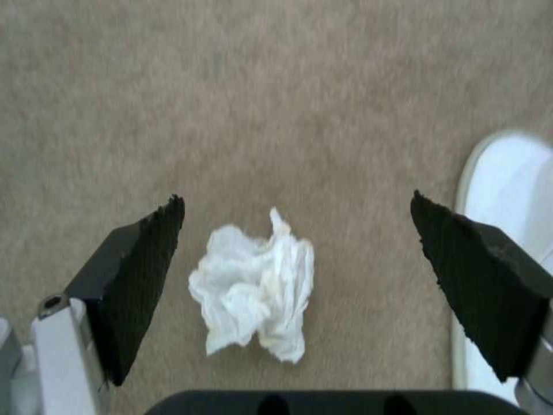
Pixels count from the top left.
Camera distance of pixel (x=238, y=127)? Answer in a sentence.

From where the picture was taken, pixel (x=238, y=127) is about 322 mm away.

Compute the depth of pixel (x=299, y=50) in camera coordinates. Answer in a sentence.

The camera depth at pixel (x=299, y=50) is 369 mm.

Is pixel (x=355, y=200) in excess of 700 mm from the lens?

no

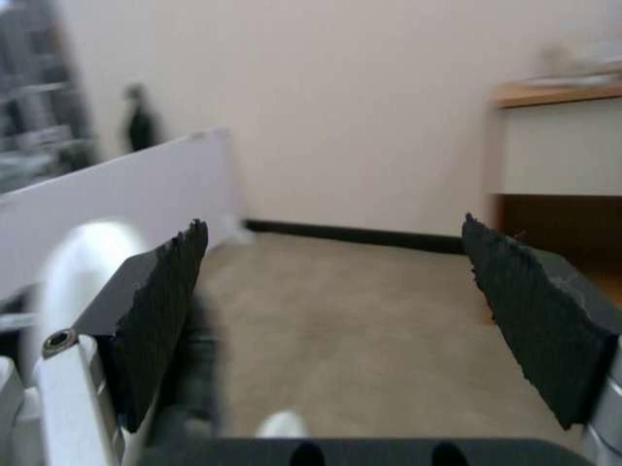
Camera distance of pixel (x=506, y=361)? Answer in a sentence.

From where the picture was taken, pixel (x=506, y=361) is about 749 mm away.

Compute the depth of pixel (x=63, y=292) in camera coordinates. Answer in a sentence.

The camera depth at pixel (x=63, y=292) is 305 mm.

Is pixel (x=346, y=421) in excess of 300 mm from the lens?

yes

